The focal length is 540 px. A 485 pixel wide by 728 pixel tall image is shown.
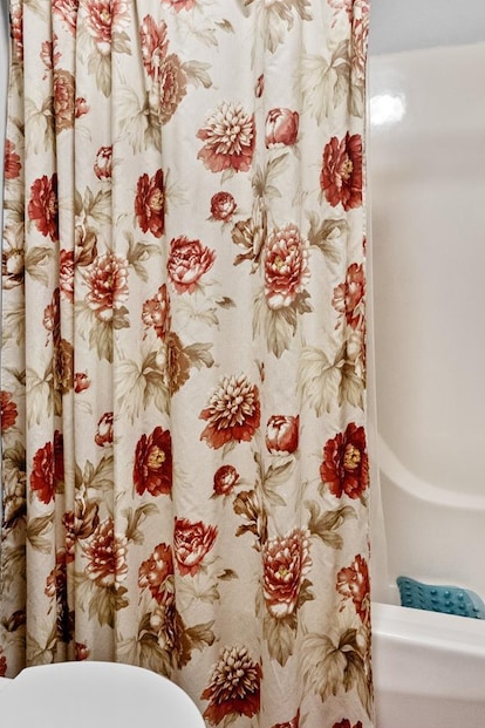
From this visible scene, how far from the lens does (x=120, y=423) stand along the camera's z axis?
1.32m

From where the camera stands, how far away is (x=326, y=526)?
125cm

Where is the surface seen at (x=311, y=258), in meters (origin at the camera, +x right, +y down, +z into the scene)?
(0.15, -0.23, 1.17)

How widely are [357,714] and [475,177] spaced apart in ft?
5.26

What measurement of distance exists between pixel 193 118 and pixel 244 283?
395mm

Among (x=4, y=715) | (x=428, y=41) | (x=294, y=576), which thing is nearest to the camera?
(x=4, y=715)

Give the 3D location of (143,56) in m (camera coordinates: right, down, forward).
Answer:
(-0.24, -0.73, 1.24)

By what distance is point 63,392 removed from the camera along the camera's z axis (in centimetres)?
139

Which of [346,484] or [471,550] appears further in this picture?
[471,550]

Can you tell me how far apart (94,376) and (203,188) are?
52 centimetres

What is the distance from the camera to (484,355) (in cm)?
185

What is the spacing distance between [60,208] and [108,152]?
177mm

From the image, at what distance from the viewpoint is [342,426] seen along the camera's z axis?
1.21 m

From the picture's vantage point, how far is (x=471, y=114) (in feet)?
5.74

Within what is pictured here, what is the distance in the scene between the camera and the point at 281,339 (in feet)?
3.88

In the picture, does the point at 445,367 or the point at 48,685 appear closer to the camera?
the point at 48,685

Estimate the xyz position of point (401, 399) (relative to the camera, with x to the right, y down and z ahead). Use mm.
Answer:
(584, 123, 1981)

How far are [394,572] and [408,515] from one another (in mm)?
195

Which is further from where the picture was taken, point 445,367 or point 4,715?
point 445,367

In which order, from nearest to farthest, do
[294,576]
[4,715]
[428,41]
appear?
[4,715] < [294,576] < [428,41]

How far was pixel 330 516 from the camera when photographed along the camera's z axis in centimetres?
124

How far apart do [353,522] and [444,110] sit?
1416mm

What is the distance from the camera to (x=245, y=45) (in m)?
1.18
